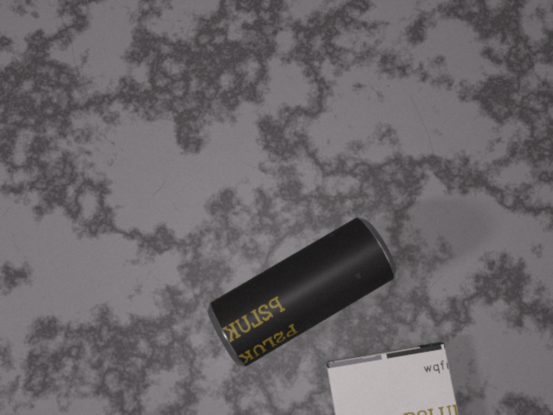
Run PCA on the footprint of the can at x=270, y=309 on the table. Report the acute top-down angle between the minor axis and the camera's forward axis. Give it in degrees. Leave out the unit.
30
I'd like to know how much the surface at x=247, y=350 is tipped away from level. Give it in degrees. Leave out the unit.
39
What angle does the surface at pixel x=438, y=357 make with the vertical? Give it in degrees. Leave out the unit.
90
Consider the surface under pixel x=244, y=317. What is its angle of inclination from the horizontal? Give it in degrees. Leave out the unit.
9
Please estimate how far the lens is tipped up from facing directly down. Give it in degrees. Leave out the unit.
9
